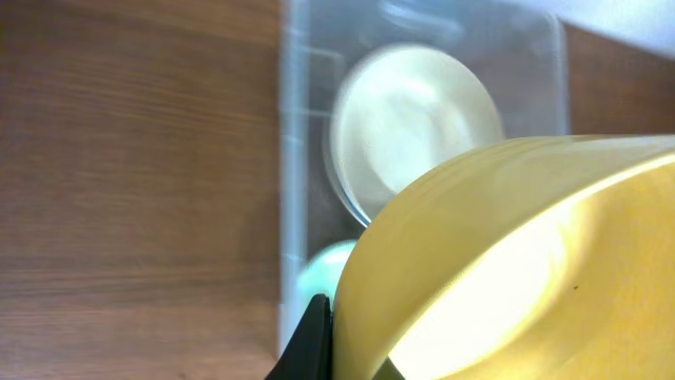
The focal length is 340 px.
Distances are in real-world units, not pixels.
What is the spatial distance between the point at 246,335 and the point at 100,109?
0.847ft

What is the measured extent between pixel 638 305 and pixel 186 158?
346mm

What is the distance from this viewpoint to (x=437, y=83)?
1.230ft

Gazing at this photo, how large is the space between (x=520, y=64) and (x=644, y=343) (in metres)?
0.326

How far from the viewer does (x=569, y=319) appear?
13.0 cm

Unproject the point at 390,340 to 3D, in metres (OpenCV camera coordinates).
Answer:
(0.009, 0.027, 0.061)

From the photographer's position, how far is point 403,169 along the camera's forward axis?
388mm

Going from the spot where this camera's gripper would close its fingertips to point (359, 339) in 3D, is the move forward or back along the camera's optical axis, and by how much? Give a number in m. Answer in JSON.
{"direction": "back", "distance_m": 0.028}

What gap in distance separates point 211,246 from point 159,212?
0.191 ft

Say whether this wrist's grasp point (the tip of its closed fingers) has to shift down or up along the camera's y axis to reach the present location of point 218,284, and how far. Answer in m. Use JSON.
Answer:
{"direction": "down", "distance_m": 0.059}

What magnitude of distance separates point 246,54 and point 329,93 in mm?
99

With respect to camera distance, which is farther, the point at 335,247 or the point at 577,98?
the point at 577,98

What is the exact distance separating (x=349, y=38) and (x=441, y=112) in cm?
14.0

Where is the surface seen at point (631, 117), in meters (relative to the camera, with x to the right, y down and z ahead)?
(0.501, -0.126, 0.580)

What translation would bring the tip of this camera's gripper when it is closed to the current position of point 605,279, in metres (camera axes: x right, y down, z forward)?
(0.101, -0.001, 0.031)

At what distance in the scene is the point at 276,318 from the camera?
355 millimetres

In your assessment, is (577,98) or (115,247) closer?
(115,247)

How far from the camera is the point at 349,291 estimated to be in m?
0.082

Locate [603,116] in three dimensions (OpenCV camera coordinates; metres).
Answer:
(0.436, -0.122, 0.556)

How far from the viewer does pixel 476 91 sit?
36.7cm

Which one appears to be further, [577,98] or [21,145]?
[577,98]

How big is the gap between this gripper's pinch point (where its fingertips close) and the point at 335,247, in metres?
0.288

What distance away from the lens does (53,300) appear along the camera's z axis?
0.293 metres

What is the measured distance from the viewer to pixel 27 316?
11.29 inches

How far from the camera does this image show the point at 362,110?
360 mm
